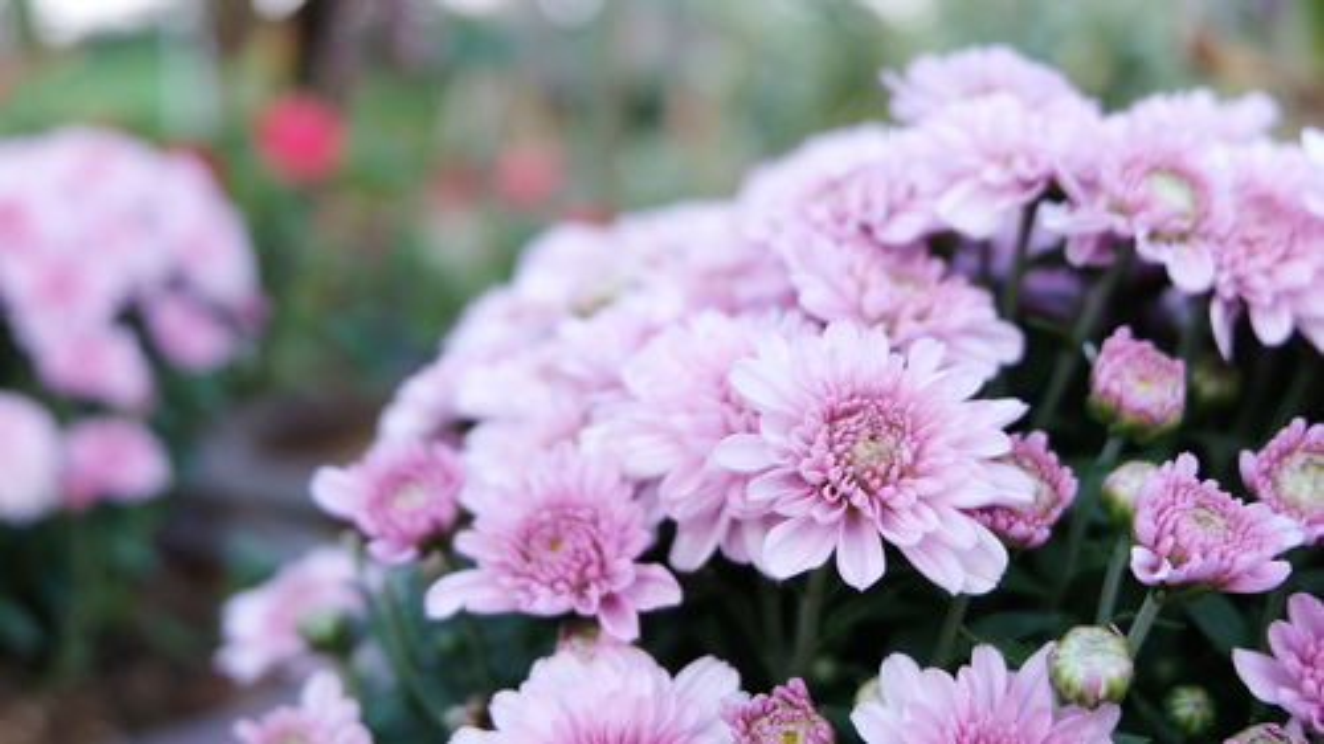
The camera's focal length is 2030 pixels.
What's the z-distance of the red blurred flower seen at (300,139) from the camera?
roughly 123.7 cm
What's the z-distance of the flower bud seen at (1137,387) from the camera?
roughly 36.7 cm
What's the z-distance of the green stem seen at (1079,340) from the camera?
roughly 40.4 cm
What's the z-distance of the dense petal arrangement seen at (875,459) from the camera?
roughly 34.6 cm
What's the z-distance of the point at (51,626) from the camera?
roughly 85.9 cm
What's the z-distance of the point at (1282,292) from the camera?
roughly 37.9 cm
